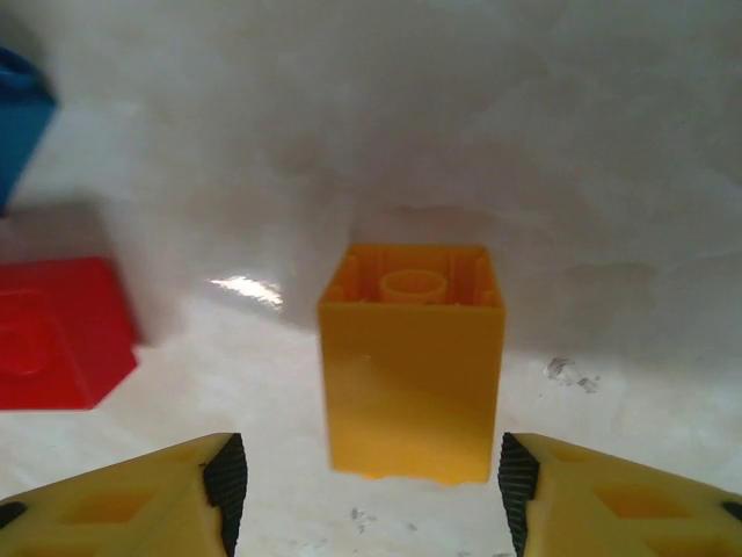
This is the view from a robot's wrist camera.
Operator: Drawing a vertical divider line midway between the orange-yellow brick at x=414, y=371 and the red brick at x=53, y=337, which side of it is the red brick at x=53, y=337 on, right or left?
Robot: Left.
Operator: Which would be the incorrect pick if the instruction was 'take the one on the right in this view', the orange-yellow brick at x=414, y=371 or the red brick at x=53, y=337?
Robot: The red brick.
